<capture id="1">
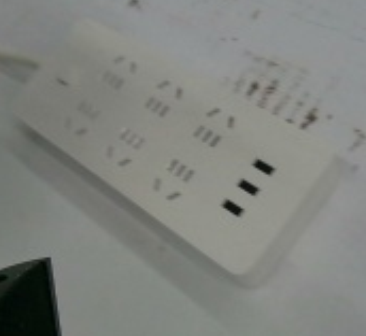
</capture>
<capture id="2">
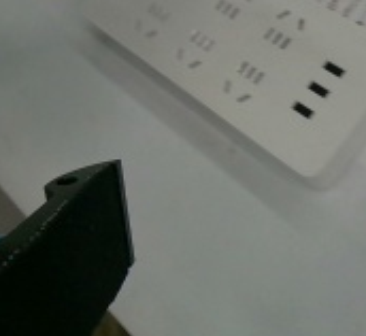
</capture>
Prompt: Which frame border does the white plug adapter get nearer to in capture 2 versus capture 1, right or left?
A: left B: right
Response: B: right

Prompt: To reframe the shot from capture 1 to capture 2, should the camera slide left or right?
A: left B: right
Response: A: left

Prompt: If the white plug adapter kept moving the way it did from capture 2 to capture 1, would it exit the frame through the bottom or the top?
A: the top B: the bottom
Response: B: the bottom

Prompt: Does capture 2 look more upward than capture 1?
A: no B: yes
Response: A: no

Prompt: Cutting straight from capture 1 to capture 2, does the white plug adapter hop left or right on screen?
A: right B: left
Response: A: right

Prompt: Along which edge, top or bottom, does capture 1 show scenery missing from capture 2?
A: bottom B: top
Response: B: top

